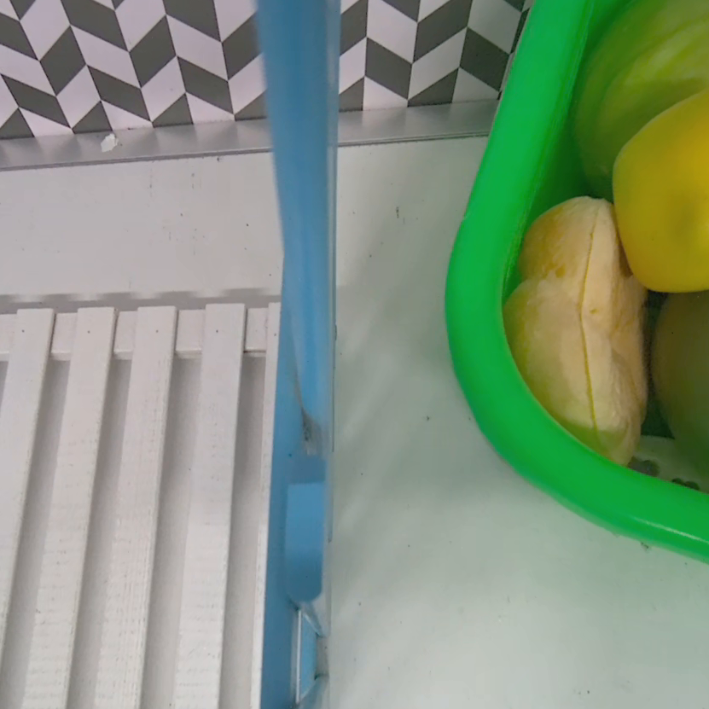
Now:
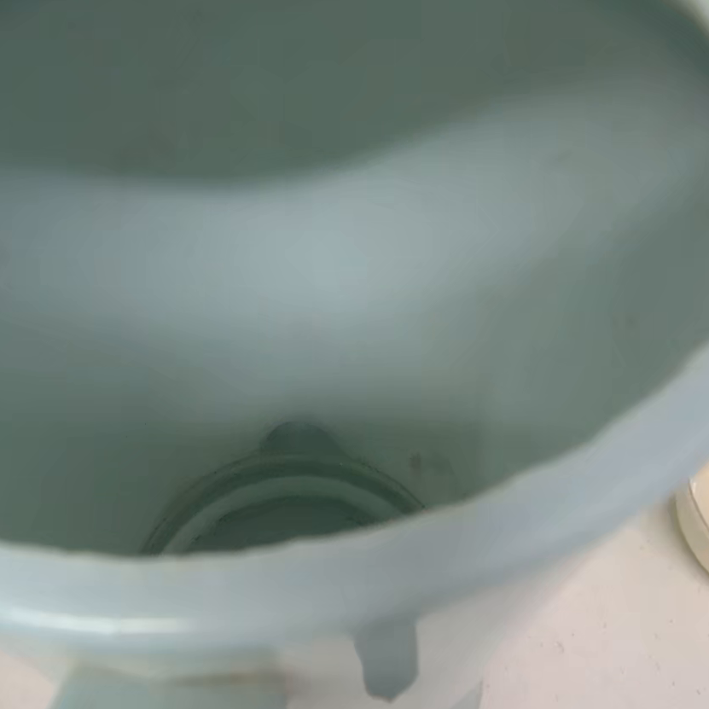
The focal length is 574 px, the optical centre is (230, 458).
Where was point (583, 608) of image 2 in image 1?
out of view
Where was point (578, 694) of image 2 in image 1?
out of view
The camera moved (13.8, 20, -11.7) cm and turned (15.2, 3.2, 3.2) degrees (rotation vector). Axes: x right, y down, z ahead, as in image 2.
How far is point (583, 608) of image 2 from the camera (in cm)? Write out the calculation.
In image 1: out of view, so can't triangulate
Depth ≈ 23.5 cm
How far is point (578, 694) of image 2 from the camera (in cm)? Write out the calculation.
In image 1: out of view, so can't triangulate
Depth ≈ 22.1 cm
